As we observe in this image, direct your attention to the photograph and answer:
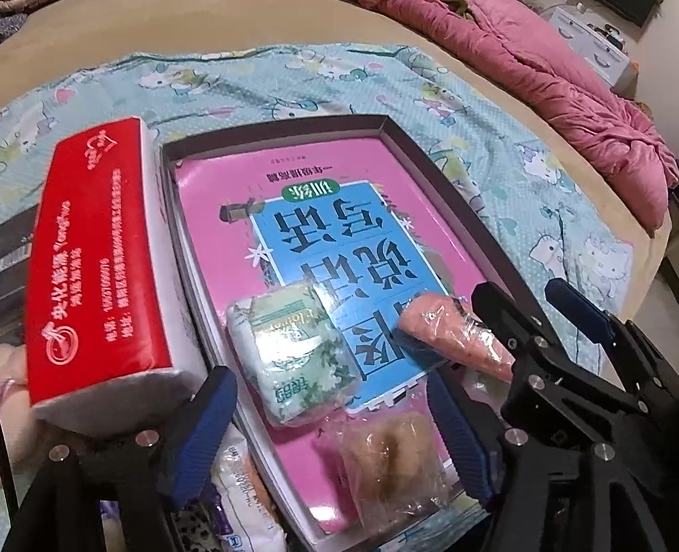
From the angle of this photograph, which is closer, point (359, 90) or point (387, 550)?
point (387, 550)

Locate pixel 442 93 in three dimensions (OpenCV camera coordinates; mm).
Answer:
(157, -278, 432)

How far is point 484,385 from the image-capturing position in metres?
0.185

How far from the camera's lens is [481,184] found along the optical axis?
33.9 centimetres

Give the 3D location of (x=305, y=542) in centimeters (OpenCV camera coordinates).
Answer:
(-1.5, 12.4, 11.7)

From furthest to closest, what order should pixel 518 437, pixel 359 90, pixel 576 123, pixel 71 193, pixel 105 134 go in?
pixel 576 123, pixel 359 90, pixel 105 134, pixel 71 193, pixel 518 437

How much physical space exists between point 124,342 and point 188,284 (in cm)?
8.0

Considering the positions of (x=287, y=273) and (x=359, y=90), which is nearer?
(x=287, y=273)

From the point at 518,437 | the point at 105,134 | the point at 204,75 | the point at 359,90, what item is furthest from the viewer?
the point at 359,90

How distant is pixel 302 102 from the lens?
1.168 feet

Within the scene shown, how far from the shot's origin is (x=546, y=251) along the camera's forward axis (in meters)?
0.308

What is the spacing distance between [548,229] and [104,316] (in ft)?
1.341

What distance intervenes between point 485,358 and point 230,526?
0.166 meters

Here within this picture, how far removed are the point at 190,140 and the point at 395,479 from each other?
0.273 metres

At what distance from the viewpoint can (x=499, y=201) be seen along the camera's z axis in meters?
0.333

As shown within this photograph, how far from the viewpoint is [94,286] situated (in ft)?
0.354

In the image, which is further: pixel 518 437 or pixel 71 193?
pixel 71 193

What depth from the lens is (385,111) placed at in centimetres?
38.0

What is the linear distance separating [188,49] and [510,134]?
0.515 m

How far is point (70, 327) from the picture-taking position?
97mm

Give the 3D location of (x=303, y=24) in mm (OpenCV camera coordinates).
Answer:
(-70, -516, 531)

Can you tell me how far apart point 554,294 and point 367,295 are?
13.1 cm

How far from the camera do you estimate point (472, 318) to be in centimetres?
19.9
